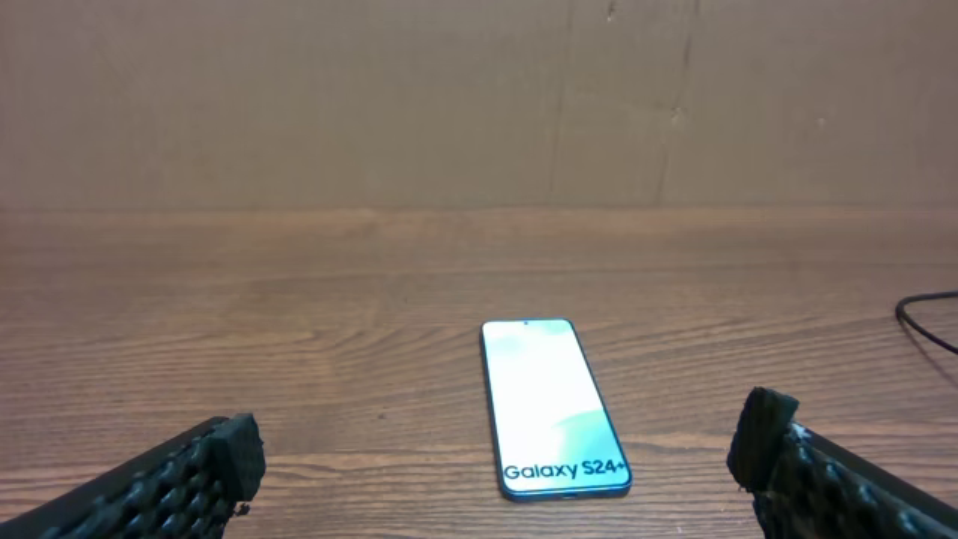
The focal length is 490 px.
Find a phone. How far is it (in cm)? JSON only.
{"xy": [560, 457], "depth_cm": 28.8}
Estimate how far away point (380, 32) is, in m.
0.511
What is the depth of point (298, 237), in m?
0.539
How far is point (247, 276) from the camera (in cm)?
46.5
